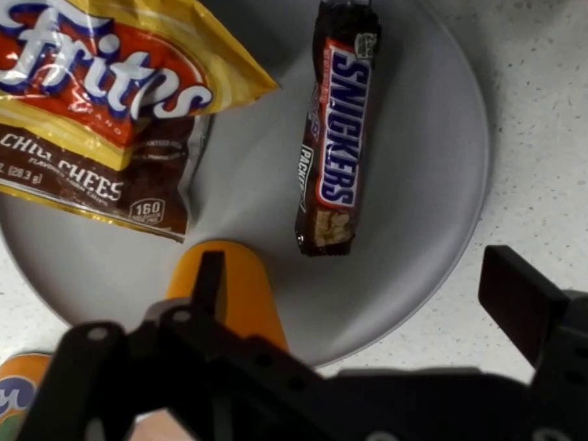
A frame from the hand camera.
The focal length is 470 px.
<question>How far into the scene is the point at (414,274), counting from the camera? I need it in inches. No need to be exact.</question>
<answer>Roughly 12 inches.</answer>
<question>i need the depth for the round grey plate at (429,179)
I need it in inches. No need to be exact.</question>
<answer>Roughly 11 inches.</answer>
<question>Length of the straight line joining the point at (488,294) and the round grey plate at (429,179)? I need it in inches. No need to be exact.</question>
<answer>Roughly 5 inches.</answer>
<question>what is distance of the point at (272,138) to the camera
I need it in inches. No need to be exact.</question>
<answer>Roughly 10 inches.</answer>
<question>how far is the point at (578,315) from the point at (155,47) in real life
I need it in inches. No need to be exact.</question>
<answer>Roughly 6 inches.</answer>
